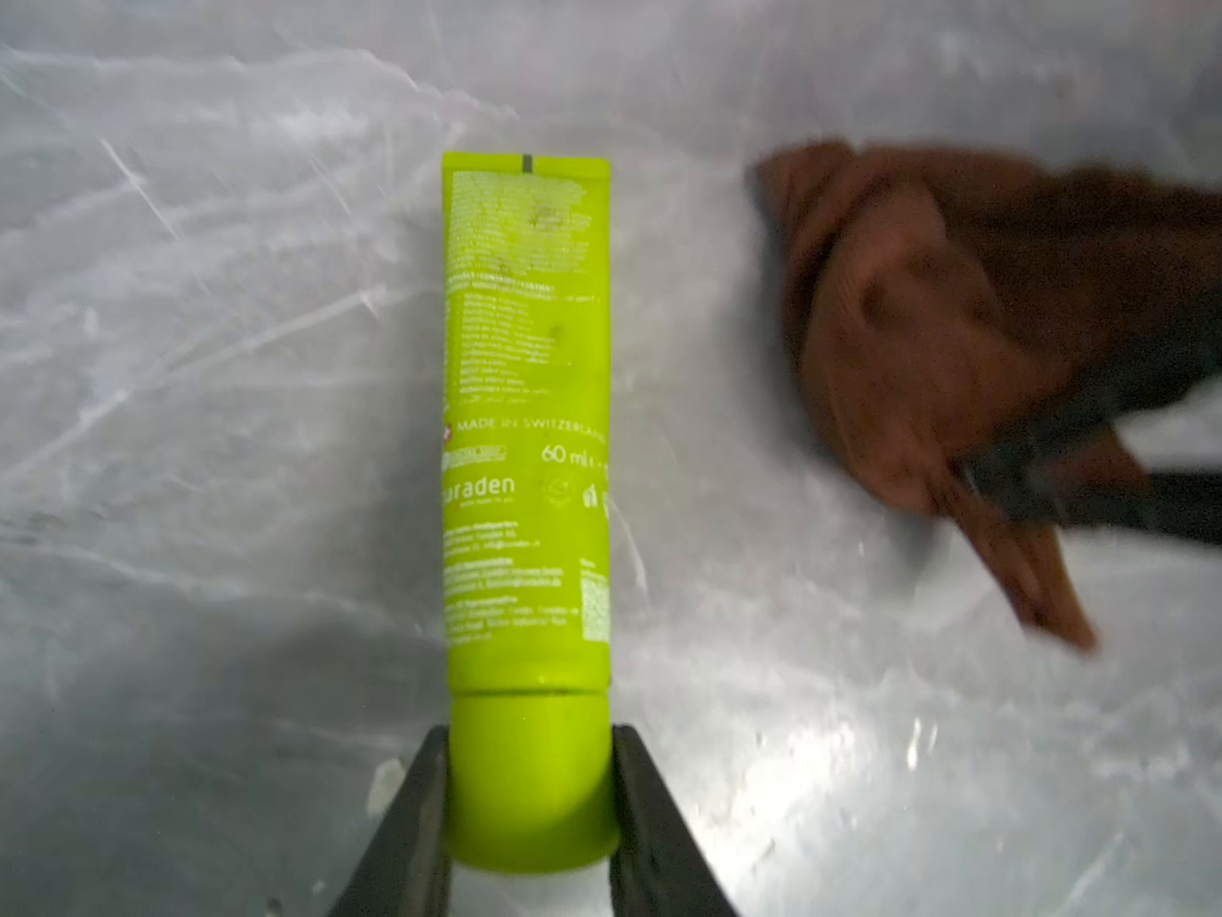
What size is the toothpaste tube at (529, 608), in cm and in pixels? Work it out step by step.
Actual span ≈ 13.2 cm
Edges: (522, 155), (534, 874)
Span in pixels = √((534 − 522)² + (874 − 155)²) = 719 px
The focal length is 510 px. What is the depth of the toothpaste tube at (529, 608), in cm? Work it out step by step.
Depth = focal length × actual span ÷ span in pixels = 510 × 13.2 ÷ 719 = 9.4 cm
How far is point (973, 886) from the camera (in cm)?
13.7
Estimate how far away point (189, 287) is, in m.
0.170
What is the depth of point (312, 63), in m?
0.201
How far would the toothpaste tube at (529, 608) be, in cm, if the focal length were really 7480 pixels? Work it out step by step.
Depth = focal length × actual span ÷ span in pixels = 7480 × 13.2 ÷ 719 = 137.3 cm
